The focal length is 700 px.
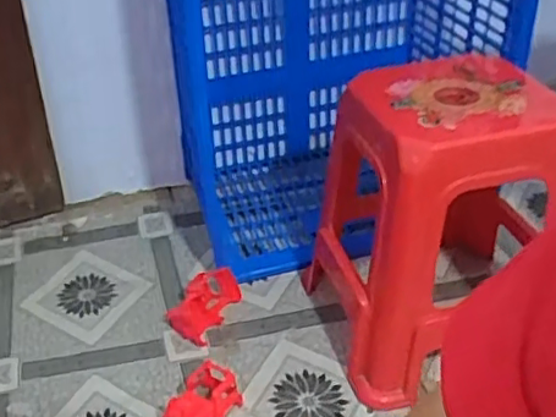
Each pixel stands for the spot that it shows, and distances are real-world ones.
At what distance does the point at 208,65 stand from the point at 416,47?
53.7 centimetres

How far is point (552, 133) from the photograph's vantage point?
1082mm

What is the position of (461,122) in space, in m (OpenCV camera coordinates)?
(0.278, -0.131, 1.124)

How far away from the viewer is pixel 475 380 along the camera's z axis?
0.332 metres

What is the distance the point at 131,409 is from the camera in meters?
1.233

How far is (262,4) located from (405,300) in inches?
35.89

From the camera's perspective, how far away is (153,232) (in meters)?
1.667

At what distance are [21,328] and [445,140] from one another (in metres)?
0.912

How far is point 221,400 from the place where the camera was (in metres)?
1.178

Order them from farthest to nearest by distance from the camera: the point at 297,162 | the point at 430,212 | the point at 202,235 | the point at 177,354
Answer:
the point at 297,162 > the point at 202,235 > the point at 177,354 > the point at 430,212

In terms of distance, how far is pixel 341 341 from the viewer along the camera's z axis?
1358 millimetres

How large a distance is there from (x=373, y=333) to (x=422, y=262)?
0.530 feet

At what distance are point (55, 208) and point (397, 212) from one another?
973 mm

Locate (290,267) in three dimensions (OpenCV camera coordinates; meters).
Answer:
(0.025, 0.129, 1.552)

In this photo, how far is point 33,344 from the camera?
4.465 feet

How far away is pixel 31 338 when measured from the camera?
1.377m

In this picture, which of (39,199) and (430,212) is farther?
(39,199)

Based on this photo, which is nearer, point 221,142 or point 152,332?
point 152,332

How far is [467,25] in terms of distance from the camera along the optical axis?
162.3 centimetres

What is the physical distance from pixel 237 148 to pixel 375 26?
0.464 meters

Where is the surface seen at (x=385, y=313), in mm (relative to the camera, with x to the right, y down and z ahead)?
(178, 177, 1206)

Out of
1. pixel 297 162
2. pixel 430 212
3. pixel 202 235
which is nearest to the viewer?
pixel 430 212
